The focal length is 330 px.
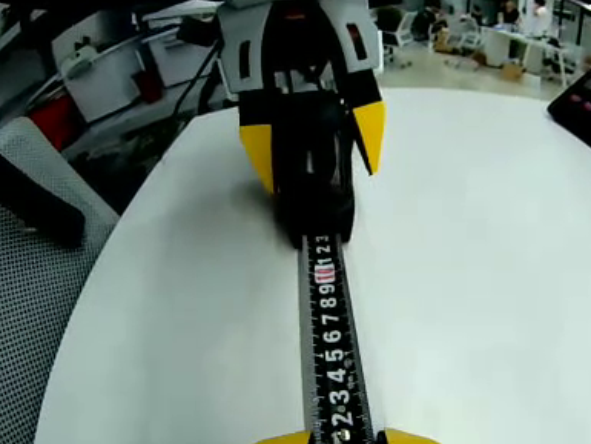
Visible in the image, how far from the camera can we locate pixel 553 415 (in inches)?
3.59

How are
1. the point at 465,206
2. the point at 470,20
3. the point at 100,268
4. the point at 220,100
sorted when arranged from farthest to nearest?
the point at 470,20, the point at 220,100, the point at 100,268, the point at 465,206

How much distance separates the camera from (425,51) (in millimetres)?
4037

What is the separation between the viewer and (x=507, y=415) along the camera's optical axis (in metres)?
0.099

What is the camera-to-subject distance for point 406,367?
0.130 metres

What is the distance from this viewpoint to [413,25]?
403.0 cm

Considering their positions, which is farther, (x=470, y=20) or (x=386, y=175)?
(x=470, y=20)

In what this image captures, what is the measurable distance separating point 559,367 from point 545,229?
0.362 ft

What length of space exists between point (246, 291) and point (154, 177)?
0.784 feet

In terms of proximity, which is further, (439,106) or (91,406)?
(439,106)

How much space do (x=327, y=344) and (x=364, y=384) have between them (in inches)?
1.04

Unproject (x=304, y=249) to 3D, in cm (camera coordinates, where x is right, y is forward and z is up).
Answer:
(0.6, 19.7, -1.7)

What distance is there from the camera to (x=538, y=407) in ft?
0.318

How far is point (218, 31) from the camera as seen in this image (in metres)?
0.190

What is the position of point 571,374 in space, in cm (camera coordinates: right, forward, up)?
(13.3, 10.2, -7.0)

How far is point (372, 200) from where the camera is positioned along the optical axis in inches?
9.44

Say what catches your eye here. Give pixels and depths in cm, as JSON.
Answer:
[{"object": "case", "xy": [315, 195], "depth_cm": 19.3}]

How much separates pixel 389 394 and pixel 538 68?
4731 millimetres
